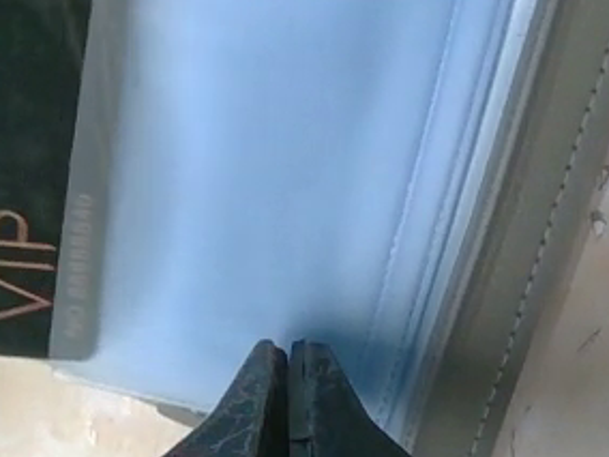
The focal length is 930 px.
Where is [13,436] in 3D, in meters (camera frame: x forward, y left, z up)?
(0.185, 0.058, -0.041)

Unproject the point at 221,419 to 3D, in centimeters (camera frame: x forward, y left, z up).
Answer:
(10.8, 1.0, -2.2)

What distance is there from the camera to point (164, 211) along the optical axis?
14.6 cm

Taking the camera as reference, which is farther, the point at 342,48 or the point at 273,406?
the point at 342,48

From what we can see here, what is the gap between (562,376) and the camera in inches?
5.60

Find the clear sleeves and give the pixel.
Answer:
(290, 76)

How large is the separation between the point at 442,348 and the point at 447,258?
0.015 meters

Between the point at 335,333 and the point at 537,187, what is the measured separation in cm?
3.8

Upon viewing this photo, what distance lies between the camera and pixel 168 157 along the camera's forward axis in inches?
5.66

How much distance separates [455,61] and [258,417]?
59 millimetres

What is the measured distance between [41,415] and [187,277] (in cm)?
5.5

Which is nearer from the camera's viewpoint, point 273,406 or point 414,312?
point 273,406

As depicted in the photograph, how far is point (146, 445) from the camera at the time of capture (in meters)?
0.172

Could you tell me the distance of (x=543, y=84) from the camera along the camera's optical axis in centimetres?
13.4

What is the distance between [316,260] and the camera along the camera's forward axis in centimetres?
14.4

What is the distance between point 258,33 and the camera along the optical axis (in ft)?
0.449

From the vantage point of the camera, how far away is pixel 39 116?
14.1 centimetres

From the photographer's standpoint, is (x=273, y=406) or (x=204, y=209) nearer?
(x=273, y=406)
